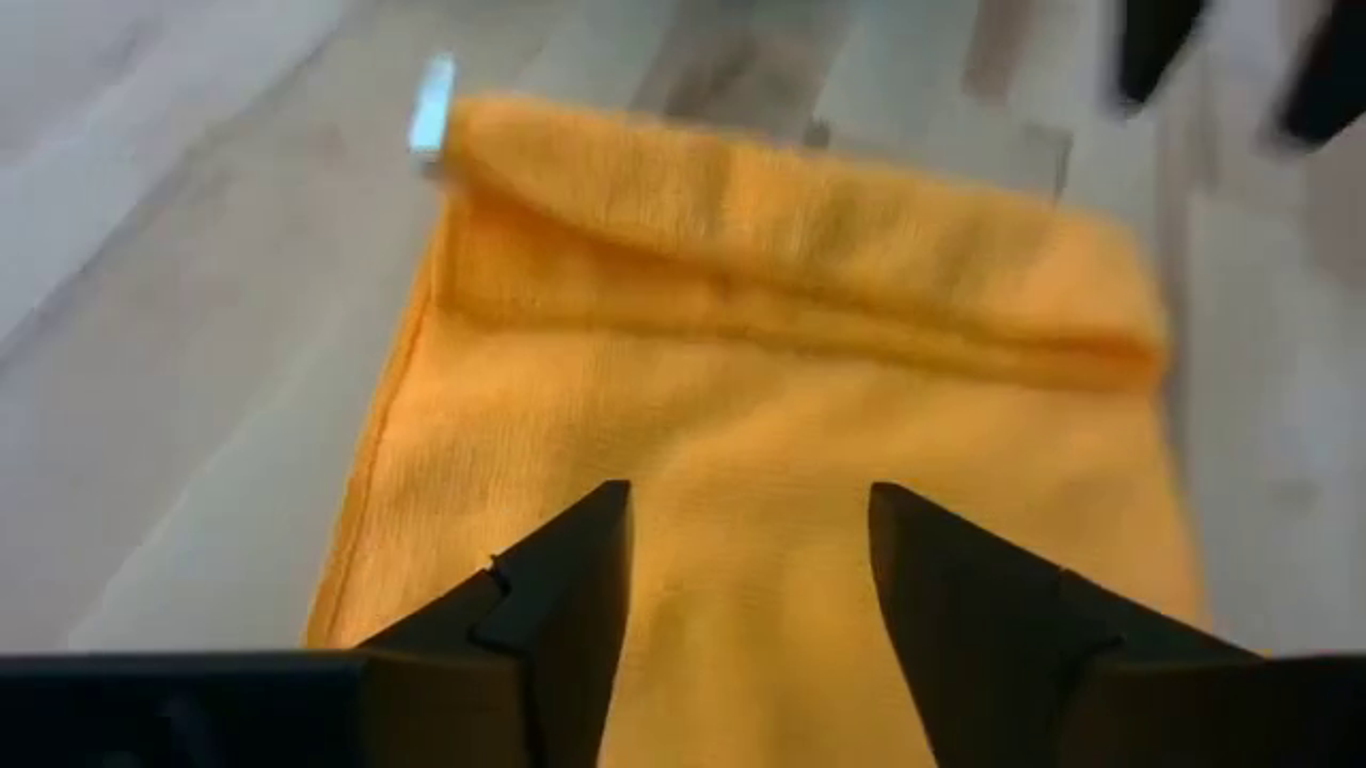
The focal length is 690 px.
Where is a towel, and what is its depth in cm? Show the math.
Location: (741, 323)
Opposite edges: (379, 392), (1193, 556)
Apparent size = √((1193 − 379)² + (556 − 392)²) = 830 px
Real size ≈ 19.6 cm
Depth = focal length × real size ÷ apparent size = 690 × 19.6 ÷ 830 = 16.3 cm
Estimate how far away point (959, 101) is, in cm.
24.1
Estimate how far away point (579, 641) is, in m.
0.074
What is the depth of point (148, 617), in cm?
12.9
